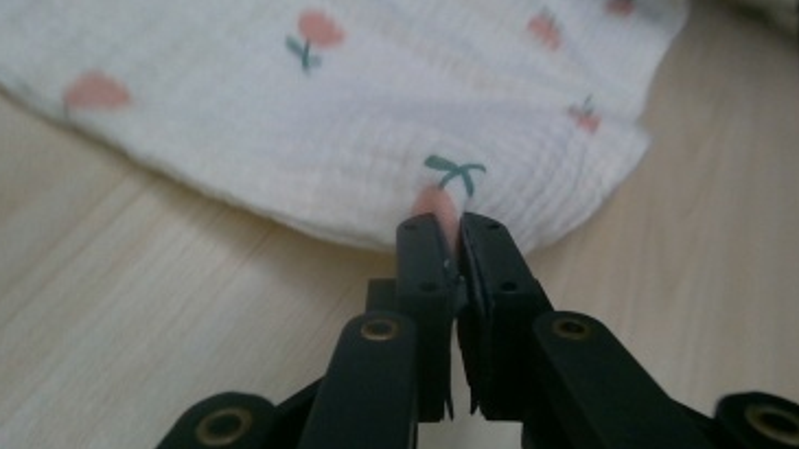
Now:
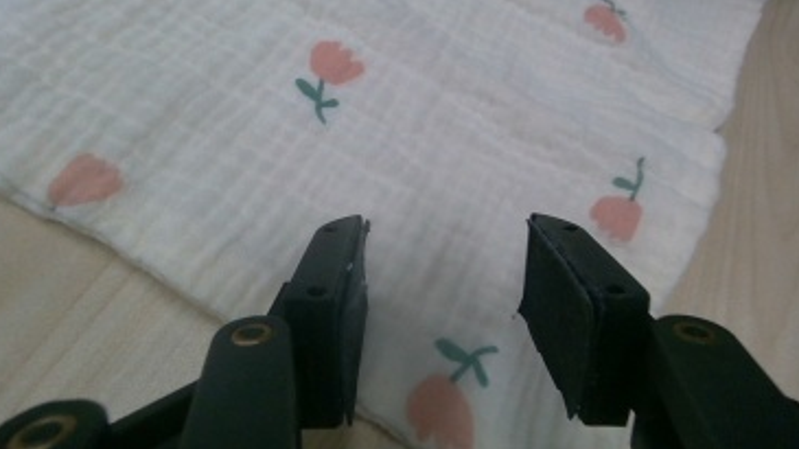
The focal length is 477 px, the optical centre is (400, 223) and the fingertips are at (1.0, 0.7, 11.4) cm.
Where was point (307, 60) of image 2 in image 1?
[296, 22]
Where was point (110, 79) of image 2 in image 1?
[119, 14]
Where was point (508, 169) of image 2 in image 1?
[465, 128]
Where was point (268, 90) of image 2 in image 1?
[261, 42]
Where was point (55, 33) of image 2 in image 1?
out of view
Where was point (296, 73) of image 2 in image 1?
[286, 31]
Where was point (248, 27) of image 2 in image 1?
out of view
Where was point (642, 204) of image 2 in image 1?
[569, 167]
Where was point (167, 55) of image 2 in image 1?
[172, 2]
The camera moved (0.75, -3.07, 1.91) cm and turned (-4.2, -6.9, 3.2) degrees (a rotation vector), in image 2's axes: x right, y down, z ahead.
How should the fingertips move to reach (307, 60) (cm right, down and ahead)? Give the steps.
Match in image 1: (296, 22)
Lens distortion: small
Corrected for the turn = (296, 22) rotated by (4.2, 6.9, -3.2) degrees = (340, -11)
Parallax in y = -11 − 60 = -71 px
Pixels from centre = -11 − 223 = -234 px
Depth = (focal length × move down − pixels from centre × move ahead) ÷ parallax = (477 × (-3.07) − (-234) × 1.91) ÷ (-71) = (-1464.39 − (-446.94)) ÷ (-71) = -1017.45 ÷ (-71) = 14.3 cm
Right of the camera = (x − centre x) × depth ÷ focal length = (307 − 400) × 14.3 ÷ 477 = -2.8 cm
Down from the camera = (y − centre y) × depth ÷ focal length = (60 − 223) × 14.3 ÷ 477 = -4.9 cm
From the fingertips = (right, down, depth) − fingertips = (-2.8, -4.9, 14.3) − (1.0, 0.7, 11.4) = (-3.8, -5.6, 2.9) cm
Between the fingers? no
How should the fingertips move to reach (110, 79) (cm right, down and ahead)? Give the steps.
Match in image 1: (119, 14)
Lens distortion: small
Corrected for the turn = (119, 14) rotated by (4.2, 6.9, -3.2) degrees = (172, 0)
Parallax in y = 0 − 79 = -79 px
Pixels from centre = 0 − 223 = -223 px
Depth = (focal length × move down − pixels from centre × move ahead) ÷ parallax = (477 × (-3.07) − (-223) × 1.91) ÷ (-79) = (-1464.39 − (-425.93)) ÷ (-79) = -1038.46 ÷ (-79) = 13.1 cm
Right of the camera = (x − centre x) × depth ÷ focal length = (110 − 400) × 13.1 ÷ 477 = -8.0 cm
Down from the camera = (y − centre y) × depth ÷ focal length = (79 − 223) × 13.1 ÷ 477 = -4.0 cm
From the fingertips = (right, down, depth) − fingertips = (-8.0, -4.0, 13.1) − (1.0, 0.7, 11.4) = (-9.0, -4.7, 1.7) cm
Between the fingers? no
